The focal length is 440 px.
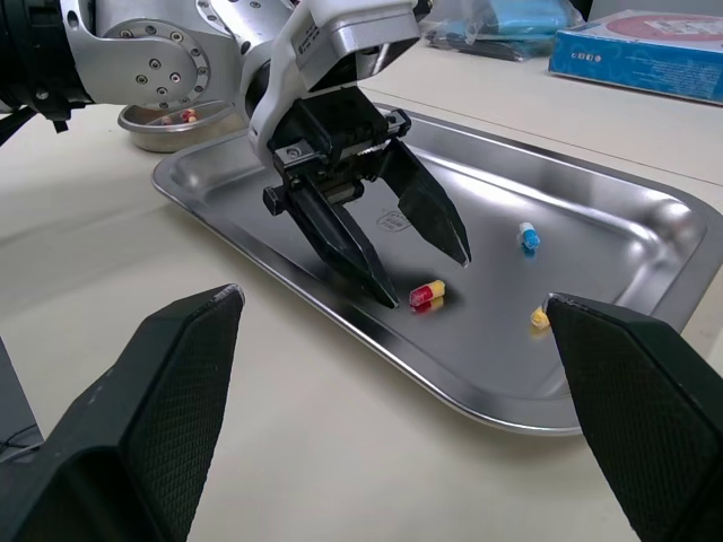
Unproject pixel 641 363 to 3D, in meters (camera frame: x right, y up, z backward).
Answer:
(0.045, -0.015, -0.069)

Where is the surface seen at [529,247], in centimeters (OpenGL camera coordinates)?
(9.6, 1.3, -24.6)

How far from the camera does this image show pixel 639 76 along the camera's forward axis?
0.46m

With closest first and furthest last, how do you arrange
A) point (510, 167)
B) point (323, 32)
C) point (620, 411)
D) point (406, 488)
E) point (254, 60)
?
point (620, 411) < point (406, 488) < point (323, 32) < point (254, 60) < point (510, 167)

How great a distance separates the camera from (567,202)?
0.918 ft

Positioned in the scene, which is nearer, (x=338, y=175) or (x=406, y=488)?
(x=406, y=488)

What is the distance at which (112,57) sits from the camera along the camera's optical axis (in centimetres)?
22.6

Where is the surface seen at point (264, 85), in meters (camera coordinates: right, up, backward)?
(-0.049, 0.097, -0.230)

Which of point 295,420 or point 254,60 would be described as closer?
point 295,420

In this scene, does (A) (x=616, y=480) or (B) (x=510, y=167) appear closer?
(A) (x=616, y=480)

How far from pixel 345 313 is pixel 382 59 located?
0.11 m

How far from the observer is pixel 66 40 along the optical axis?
22.3 centimetres

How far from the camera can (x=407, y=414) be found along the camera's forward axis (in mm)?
165

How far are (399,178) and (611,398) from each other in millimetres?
181

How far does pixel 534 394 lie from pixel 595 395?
0.10 metres

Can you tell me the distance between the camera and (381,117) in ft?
0.72

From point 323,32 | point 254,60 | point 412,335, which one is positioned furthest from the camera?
point 254,60

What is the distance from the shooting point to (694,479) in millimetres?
59

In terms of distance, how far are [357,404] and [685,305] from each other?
14.4cm

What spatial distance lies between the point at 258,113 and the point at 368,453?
16.7cm

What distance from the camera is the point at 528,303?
213 mm

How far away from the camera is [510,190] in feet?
0.99

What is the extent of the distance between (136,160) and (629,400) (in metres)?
0.39
